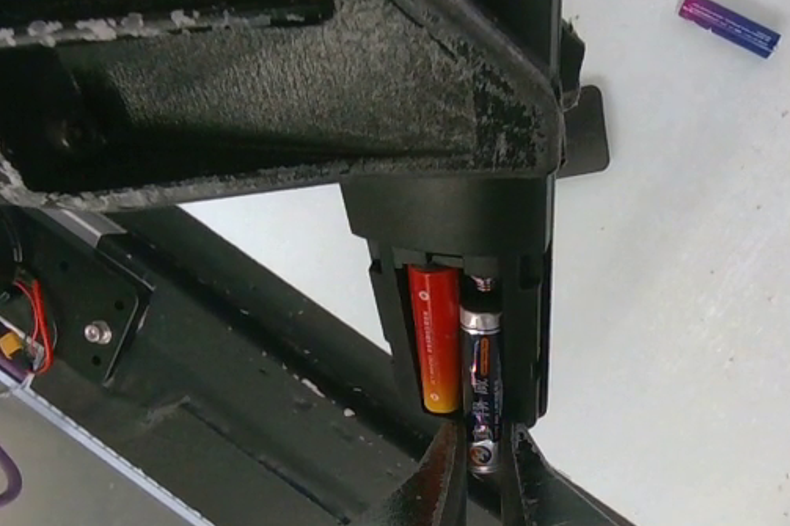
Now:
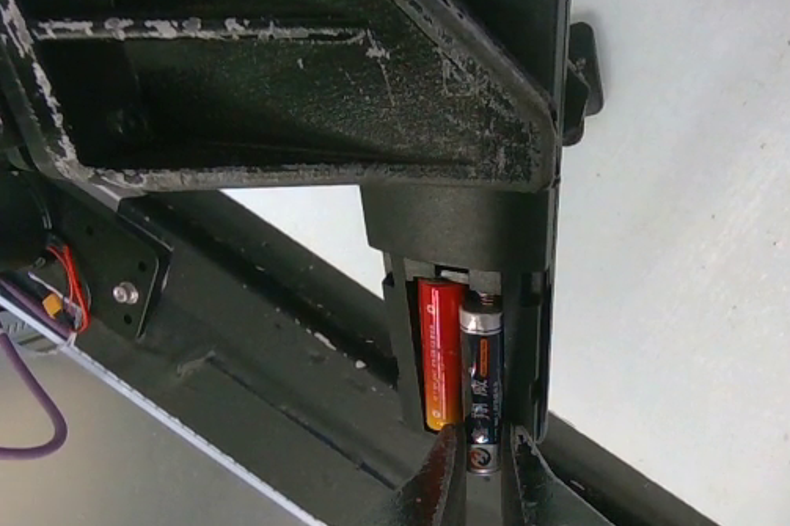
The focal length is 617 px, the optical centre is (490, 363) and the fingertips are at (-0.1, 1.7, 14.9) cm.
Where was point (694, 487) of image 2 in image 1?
out of view
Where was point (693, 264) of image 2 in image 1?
[692, 317]
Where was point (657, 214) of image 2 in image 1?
[658, 268]
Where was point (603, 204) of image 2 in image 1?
[606, 257]
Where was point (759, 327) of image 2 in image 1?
[755, 379]
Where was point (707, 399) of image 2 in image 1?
[704, 450]
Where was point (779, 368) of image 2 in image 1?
[774, 419]
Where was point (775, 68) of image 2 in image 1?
[770, 137]
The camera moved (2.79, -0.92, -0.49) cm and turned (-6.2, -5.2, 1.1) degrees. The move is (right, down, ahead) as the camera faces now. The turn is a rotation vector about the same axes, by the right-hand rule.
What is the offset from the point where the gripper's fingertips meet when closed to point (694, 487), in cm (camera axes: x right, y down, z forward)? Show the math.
Match in image 1: out of view, so can't triangulate
Depth ≈ 32.6 cm
Right of the camera = (x − centre x) × depth / focal length = (694 − 490) × 32.6 / 617 = 10.8 cm
Down from the camera = (y − centre y) × depth / focal length = (487 − 363) × 32.6 / 617 = 6.6 cm
From the fingertips = (right, down, depth) − fingertips = (10.8, 6.6, 32.6) − (-0.1, 1.7, 14.9) = (10.9, 4.9, 17.7) cm
Between the fingers? no
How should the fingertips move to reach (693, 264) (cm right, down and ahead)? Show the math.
Match in image 1: (692, 317)
Lens distortion: small
Without the rotation = (692, 317) rotated by (6.2, 5.2, -1.1) degrees = (758, 242)
Disparity in x = 758 − 693 = 65 px
Pixels from centre = 758 − 490 = 268 px
Depth = (focal length × move right − pixels from centre × move ahead) / disparity = (617 × 2.79 − 268 × (-0.49)) / 65 = (1721.43 − (-131.32)) / 65 = 1852.75 / 65 = 28.5 cm
Right of the camera = (x − centre x) × depth / focal length = (693 − 490) × 28.5 / 617 = 9.4 cm
Down from the camera = (y − centre y) × depth / focal length = (264 − 363) × 28.5 / 617 = -4.6 cm
From the fingertips = (right, down, depth) − fingertips = (9.4, -4.6, 28.5) − (-0.1, 1.7, 14.9) = (9.5, -6.3, 13.6) cm
Between the fingers? no
